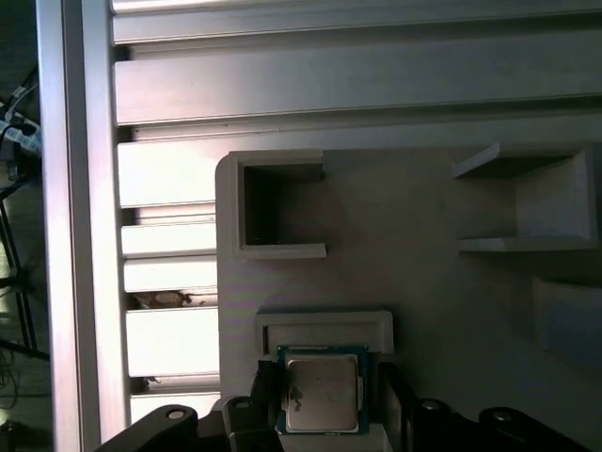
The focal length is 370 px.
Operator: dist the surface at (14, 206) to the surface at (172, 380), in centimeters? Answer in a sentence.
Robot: The actual distance between the surface at (14, 206) and the surface at (172, 380) is close to 113.3 centimetres.
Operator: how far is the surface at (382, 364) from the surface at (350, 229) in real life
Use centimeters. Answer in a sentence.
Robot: The surface at (350, 229) and the surface at (382, 364) sit about 5.8 centimetres from each other.
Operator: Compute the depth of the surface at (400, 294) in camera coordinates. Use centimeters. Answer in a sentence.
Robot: Along the camera's viewing axis, the surface at (400, 294) is 16.5 centimetres out.
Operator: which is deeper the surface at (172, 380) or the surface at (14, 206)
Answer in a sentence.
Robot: Of the surface at (172, 380) and the surface at (14, 206), the more distant from the viewpoint is the surface at (14, 206).
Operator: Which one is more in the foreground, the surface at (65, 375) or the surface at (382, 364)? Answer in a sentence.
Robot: Between the surface at (65, 375) and the surface at (382, 364), the one more in the foreground is the surface at (382, 364).
